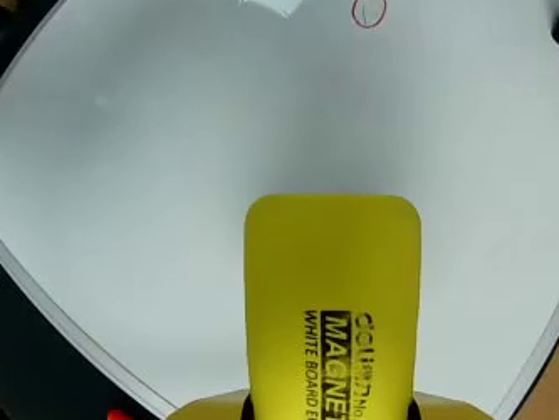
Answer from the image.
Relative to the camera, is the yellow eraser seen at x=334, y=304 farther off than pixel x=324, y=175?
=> no
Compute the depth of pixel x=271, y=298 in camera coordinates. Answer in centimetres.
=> About 9.5 centimetres.
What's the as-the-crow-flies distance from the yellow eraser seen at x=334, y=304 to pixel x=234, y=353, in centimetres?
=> My estimate is 15.9 centimetres.
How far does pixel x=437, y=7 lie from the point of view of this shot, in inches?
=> Close to 9.9 inches.
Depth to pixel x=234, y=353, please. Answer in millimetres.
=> 226 millimetres from the camera.
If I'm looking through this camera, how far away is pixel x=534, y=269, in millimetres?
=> That's 214 millimetres.
